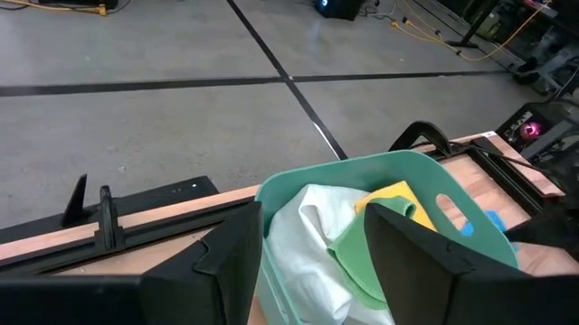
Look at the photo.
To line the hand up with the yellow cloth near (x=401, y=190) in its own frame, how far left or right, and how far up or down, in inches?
right by 5; down by 4

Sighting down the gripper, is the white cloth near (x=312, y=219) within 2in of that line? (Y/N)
N

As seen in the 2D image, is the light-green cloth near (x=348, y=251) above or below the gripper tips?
below

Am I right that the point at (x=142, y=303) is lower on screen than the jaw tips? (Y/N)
Y

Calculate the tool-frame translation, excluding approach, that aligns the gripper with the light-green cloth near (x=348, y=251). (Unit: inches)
right by 2; down by 5

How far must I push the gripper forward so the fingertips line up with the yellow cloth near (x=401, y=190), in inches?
10

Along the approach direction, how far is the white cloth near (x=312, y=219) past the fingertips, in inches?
6

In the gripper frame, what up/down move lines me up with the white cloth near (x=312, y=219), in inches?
down by 4

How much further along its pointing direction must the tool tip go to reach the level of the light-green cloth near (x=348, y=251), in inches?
6

